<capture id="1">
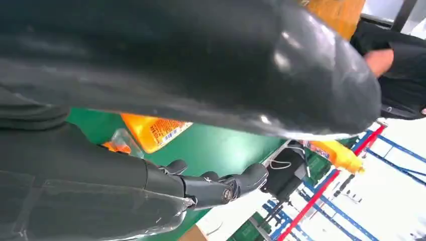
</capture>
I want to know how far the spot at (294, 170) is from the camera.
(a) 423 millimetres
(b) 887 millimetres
b
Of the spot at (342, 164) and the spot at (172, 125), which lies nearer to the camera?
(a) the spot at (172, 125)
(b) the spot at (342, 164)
a
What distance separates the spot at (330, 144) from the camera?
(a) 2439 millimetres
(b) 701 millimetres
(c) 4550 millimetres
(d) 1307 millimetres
b
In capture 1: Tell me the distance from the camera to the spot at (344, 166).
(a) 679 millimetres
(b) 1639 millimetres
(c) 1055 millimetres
a
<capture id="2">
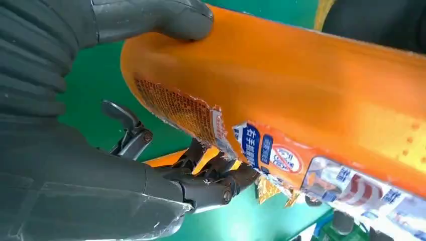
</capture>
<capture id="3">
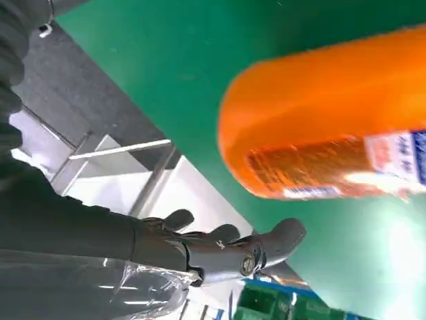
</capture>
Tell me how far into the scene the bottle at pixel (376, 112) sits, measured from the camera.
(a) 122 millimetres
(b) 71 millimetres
a
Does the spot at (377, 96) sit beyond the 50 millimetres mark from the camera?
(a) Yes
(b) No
a
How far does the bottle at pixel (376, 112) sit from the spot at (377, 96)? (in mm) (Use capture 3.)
6 millimetres
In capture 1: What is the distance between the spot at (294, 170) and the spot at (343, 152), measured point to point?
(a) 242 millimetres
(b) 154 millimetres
a
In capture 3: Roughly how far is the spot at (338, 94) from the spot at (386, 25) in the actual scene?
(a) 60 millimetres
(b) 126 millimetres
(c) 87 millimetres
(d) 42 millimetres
a
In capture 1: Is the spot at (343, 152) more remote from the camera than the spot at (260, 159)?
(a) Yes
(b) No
b
